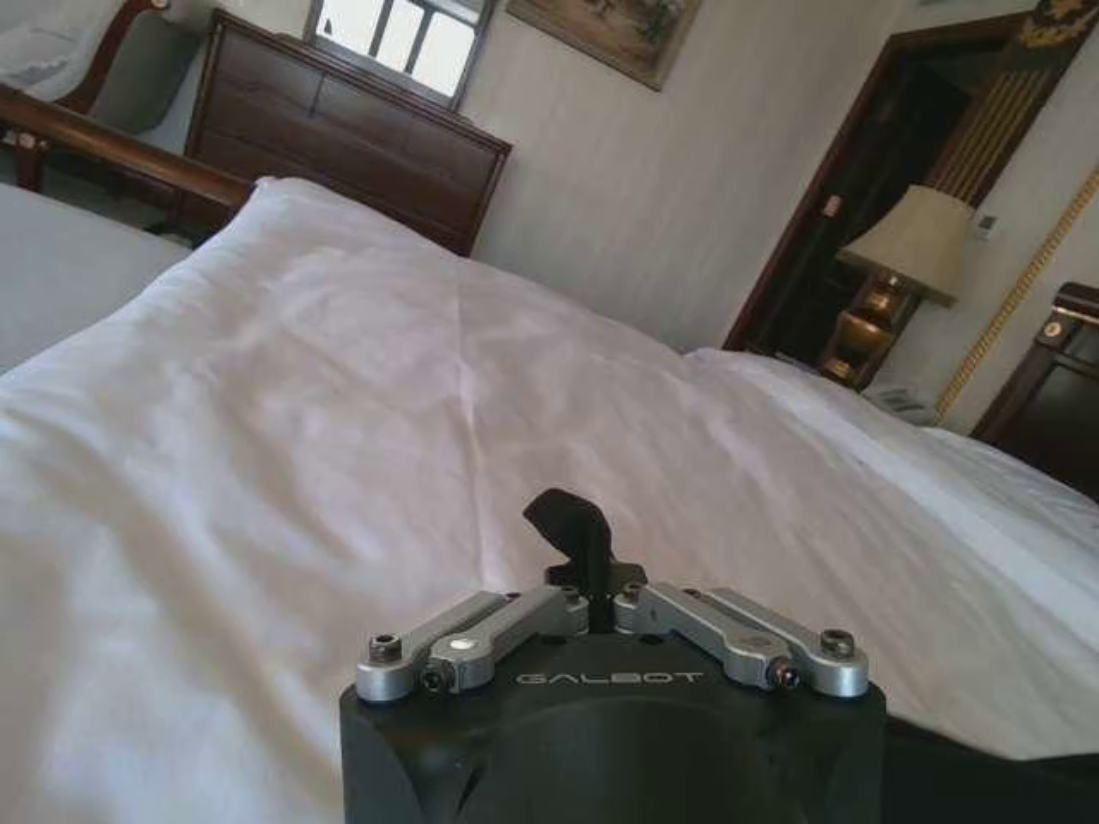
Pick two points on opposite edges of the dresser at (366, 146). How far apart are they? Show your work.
Actual size ≈ 113.8 cm
Endpoints: (201, 82), (491, 194)
Size in pixels = √((491 − 201)² + (194 − 82)²) = 311 px
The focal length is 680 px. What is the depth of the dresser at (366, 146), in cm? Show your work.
Depth = focal length × actual size ÷ size in pixels = 680 × 113.8 ÷ 311 = 248.8 cm
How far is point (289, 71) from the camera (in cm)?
251.1
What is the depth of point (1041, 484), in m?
1.667
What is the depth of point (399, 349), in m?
0.688
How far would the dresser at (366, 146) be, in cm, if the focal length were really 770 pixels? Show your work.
Depth = focal length × actual size ÷ size in pixels = 770 × 113.8 ÷ 311 = 281.8 cm
